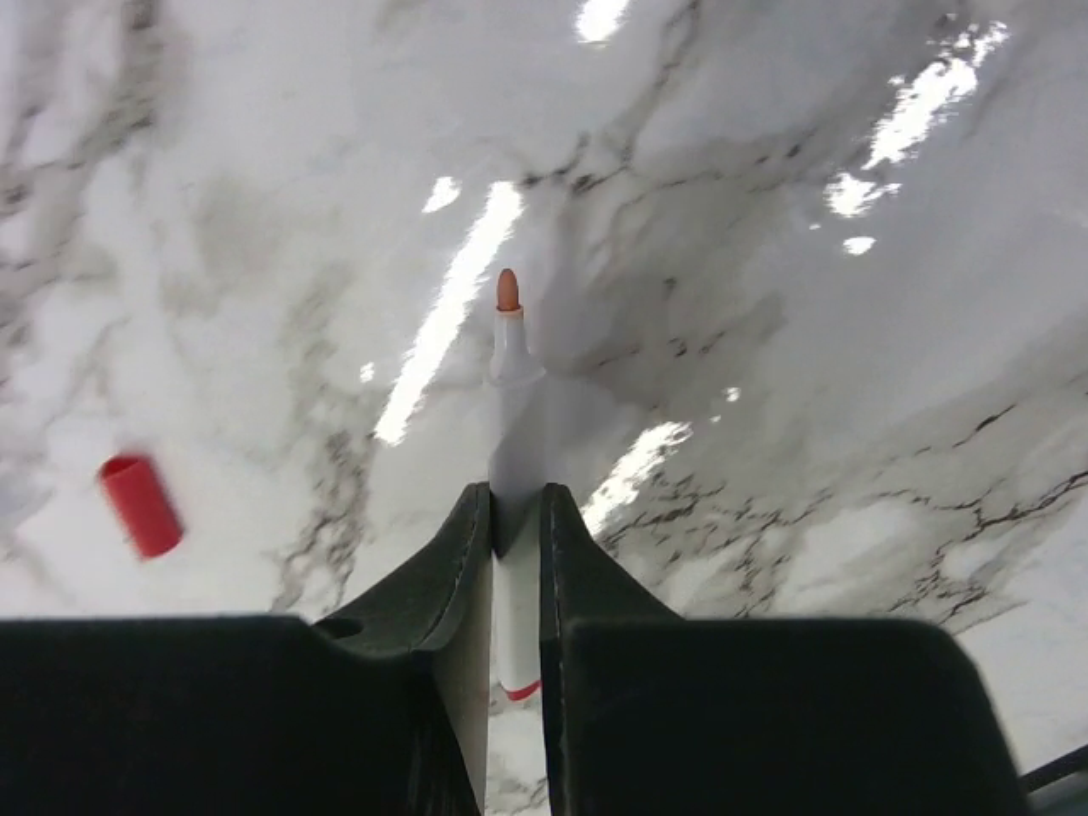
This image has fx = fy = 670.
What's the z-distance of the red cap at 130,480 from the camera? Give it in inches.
7.4 in.

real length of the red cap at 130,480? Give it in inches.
1.3 in.

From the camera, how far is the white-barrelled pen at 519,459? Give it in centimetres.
16.1 cm.

